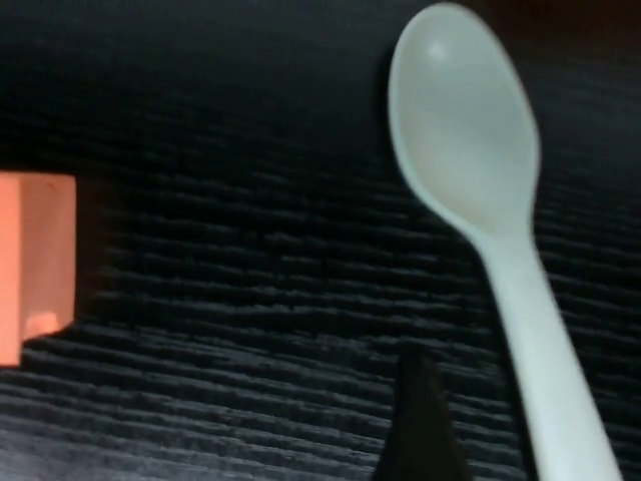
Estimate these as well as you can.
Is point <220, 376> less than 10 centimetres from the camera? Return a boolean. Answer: false
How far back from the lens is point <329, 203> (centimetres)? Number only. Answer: 17.2
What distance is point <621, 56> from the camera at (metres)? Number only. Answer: 0.179
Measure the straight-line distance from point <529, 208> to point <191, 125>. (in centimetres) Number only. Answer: 9.9
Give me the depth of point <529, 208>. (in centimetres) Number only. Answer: 17.8
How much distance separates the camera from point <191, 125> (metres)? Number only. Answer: 0.166
